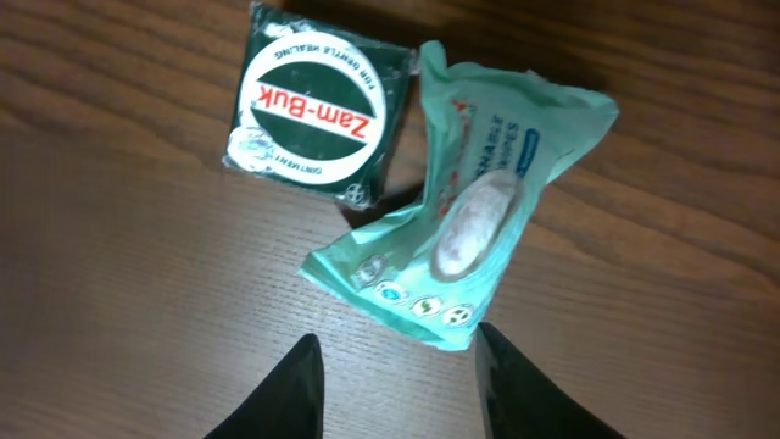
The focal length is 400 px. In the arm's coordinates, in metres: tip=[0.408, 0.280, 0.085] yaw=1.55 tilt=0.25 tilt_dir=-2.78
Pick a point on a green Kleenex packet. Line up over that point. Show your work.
Green Kleenex packet: at (416, 267)
Where the gripper would land: (400, 284)
Error right in the image ≈ 0.006 m
Error up in the image ≈ 0.007 m
Image right, in the arm's axes = (cos(yaw), sin(yaw)) = (cos(1.55), sin(1.55)) = (0.021, 1.000)
Image up, in the arm's axes = (-sin(yaw), cos(yaw)) = (-1.000, 0.021)
Move = error right * image right + error up * image up = 0.006 * (0.021, 1.000) + 0.007 * (-1.000, 0.021) = (-0.007, 0.006) m
New position = tip + move = (0.408, 0.280) + (-0.007, 0.006) = (0.401, 0.286) m
Length of the move = sqrt((-0.007)^2 + 0.006^2) = 0.009 m
Lined up already (within 0.02 m)? 0.009 < 0.02, so yes
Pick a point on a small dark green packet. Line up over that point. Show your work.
Small dark green packet: at (323, 84)
Where the gripper would land: (400, 284)
Error right in the image ≈ -0.029 m
Error up in the image ≈ 0.071 m
Image right, in the arm's axes = (cos(yaw), sin(yaw)) = (cos(1.55), sin(1.55)) = (0.021, 1.000)
Image up, in the arm's axes = (-sin(yaw), cos(yaw)) = (-1.000, 0.021)
Move = error right * image right + error up * image up = -0.029 * (0.021, 1.000) + 0.071 * (-1.000, 0.021) = (-0.072, -0.028) m
New position = tip + move = (0.408, 0.280) + (-0.072, -0.028) = (0.336, 0.252) m
Length of the move = sqrt((-0.072)^2 + (-0.028)^2) = 0.077 m
Lined up already (within 0.02 m)? 0.077 >= 0.02, so no
